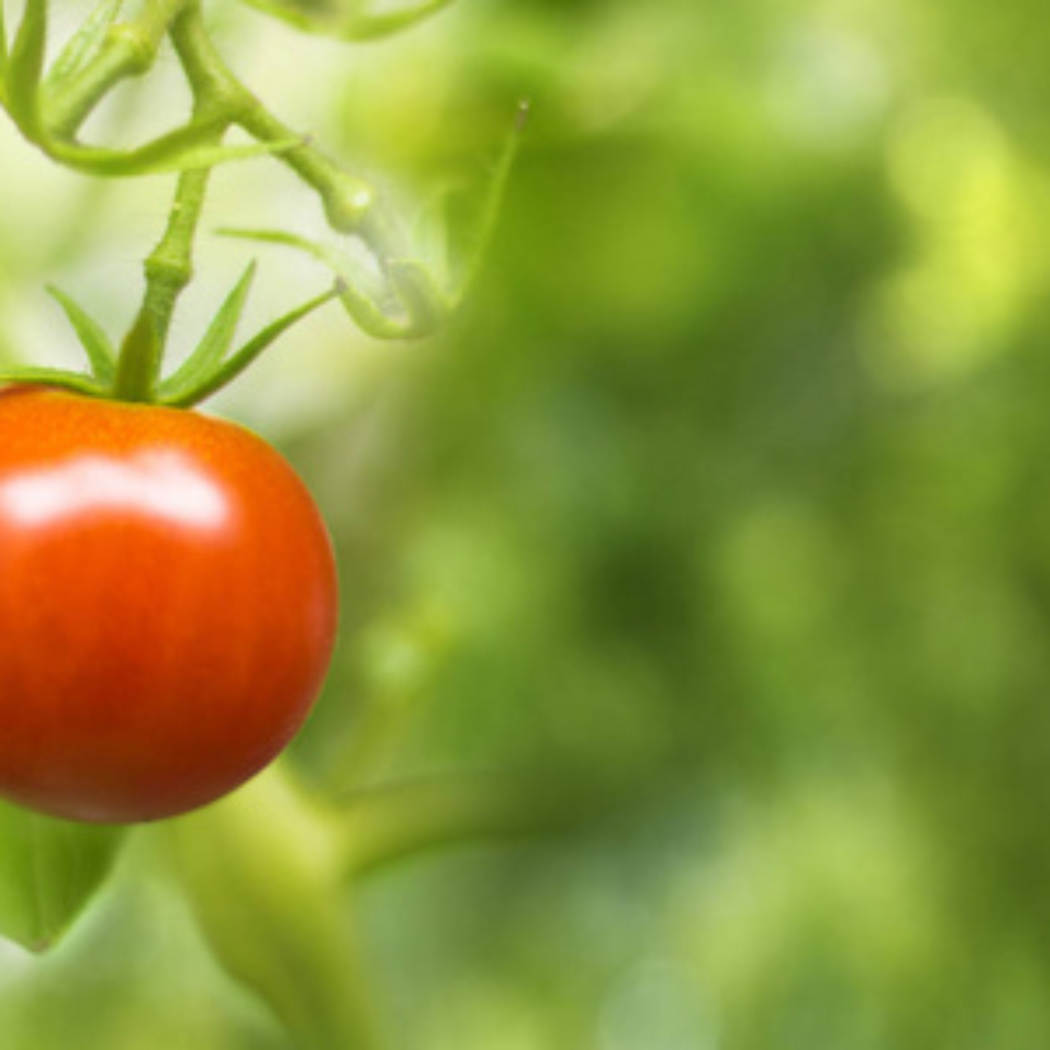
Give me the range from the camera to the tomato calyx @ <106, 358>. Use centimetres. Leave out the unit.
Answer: 26.4
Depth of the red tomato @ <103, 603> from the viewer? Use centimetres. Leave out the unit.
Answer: 25.6
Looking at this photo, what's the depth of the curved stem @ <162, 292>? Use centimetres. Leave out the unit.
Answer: 25.5
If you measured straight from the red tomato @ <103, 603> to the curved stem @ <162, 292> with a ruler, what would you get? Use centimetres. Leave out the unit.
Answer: 2.6
